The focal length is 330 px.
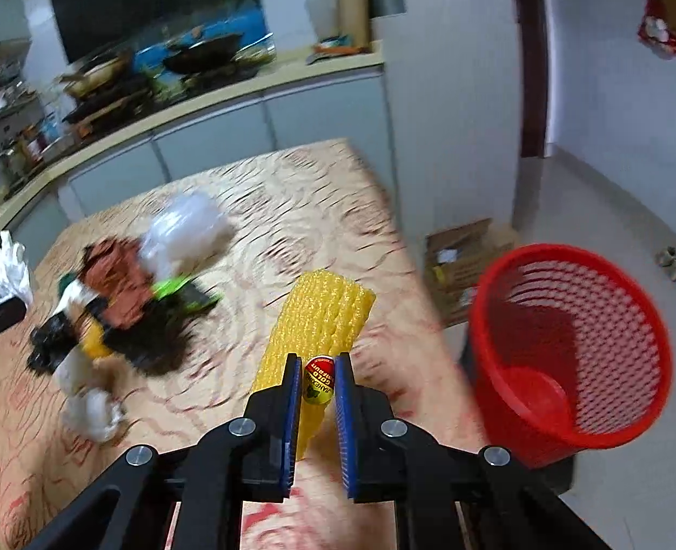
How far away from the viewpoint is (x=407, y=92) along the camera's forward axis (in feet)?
2.66

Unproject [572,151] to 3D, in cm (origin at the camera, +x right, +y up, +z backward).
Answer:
(154.6, 81.3, -166.9)

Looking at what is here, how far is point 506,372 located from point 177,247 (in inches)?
16.24

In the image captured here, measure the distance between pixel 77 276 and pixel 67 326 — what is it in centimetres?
9.8

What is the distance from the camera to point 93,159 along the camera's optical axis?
2.713ft

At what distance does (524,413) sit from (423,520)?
175mm

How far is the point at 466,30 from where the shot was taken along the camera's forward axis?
0.61 meters

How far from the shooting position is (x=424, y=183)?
0.93 m

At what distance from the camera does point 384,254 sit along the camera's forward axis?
309mm

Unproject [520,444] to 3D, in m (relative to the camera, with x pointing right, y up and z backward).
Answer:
(0.154, -0.138, -0.219)

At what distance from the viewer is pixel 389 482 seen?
0.06m

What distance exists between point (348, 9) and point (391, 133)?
46.9 cm

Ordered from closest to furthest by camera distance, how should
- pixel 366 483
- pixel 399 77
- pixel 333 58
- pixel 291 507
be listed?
pixel 366 483
pixel 291 507
pixel 399 77
pixel 333 58

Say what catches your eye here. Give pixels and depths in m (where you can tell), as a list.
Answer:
- red mesh waste basket (575,345)
- yellow foam fruit net (321,318)
- cardboard box (467,253): 0.978 m

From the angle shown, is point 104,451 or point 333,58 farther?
point 333,58

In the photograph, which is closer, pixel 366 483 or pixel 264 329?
pixel 366 483

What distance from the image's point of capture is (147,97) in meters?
1.09

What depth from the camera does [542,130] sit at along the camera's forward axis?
1.77 m
